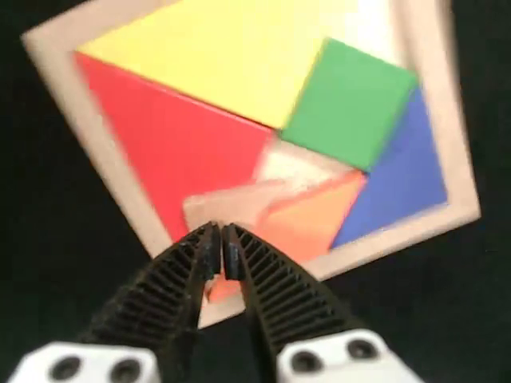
Operator: If the red triangle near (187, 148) stays put and the green square is nudged sideways toward it, is the green square nudged right or left?
Robot: left
Operator: After turning this image a quarter turn clockwise, is the red triangle below or above the green square?
Robot: above
